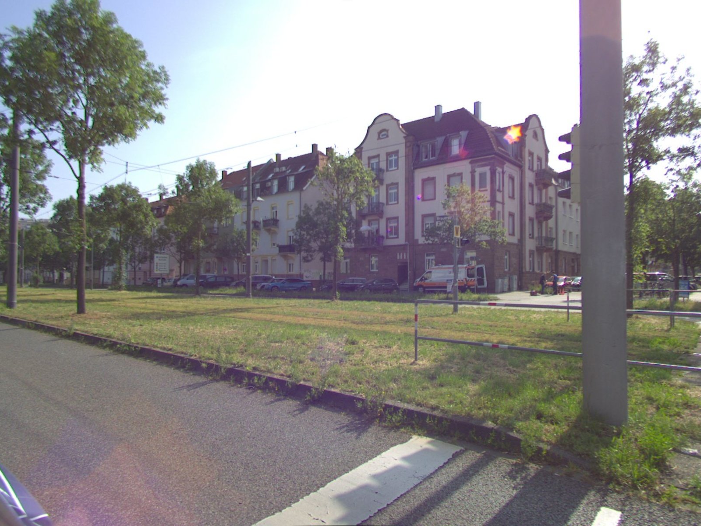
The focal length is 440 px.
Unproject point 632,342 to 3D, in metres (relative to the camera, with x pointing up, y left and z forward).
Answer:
(-1.50, -5.47, 8.48)

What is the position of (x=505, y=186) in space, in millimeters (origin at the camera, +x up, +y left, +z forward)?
(6808, -14196, 39892)

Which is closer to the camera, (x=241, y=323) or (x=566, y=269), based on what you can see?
(x=241, y=323)

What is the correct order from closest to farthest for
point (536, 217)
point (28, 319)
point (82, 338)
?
point (82, 338) → point (28, 319) → point (536, 217)

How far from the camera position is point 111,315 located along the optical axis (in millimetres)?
13848

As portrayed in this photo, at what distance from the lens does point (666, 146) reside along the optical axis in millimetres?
12571

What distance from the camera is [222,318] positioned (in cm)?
1304

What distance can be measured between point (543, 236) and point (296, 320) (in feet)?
135

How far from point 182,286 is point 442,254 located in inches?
1167

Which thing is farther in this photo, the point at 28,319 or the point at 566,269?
the point at 566,269

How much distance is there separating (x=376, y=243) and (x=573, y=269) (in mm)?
28415

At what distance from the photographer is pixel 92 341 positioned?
9449 mm

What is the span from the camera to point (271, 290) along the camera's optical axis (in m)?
39.5

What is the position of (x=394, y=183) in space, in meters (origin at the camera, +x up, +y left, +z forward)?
(7.81, -4.51, 44.42)

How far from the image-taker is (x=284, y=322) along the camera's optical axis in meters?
12.0

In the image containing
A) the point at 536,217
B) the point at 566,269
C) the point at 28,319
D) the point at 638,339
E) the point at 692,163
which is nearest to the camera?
the point at 638,339

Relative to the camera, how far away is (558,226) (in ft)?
167

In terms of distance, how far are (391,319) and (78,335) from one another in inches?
313

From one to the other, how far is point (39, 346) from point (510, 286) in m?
37.8

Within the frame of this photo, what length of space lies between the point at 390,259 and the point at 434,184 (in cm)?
847

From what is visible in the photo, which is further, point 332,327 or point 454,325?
point 454,325

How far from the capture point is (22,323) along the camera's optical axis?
13256 mm

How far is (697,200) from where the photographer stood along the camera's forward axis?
21080 mm
